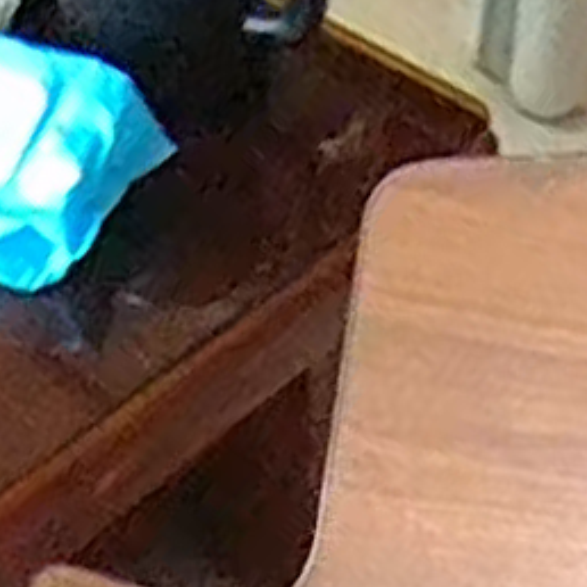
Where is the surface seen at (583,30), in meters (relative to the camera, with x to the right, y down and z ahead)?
(0.291, -0.263, 1.475)

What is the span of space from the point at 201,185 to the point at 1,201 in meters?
0.169

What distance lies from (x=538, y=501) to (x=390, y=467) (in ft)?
0.178

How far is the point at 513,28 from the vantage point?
1.528 m

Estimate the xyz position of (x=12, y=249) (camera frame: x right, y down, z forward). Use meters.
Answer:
(-0.141, -0.022, 0.713)

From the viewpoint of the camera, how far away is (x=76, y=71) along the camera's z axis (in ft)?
2.443

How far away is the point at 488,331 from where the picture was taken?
414 millimetres

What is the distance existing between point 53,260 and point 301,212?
0.658ft

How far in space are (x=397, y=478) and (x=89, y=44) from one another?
481 mm

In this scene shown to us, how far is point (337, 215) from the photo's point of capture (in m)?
0.864

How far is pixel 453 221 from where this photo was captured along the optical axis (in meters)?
0.428

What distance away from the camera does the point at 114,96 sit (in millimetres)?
744

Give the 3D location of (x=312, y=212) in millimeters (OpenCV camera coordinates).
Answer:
(11, -48, 866)

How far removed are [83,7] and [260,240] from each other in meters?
0.171

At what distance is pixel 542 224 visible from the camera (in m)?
0.406

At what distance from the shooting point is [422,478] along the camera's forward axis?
1.370 feet

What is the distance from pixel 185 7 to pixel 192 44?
21mm

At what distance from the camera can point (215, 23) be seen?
828 millimetres
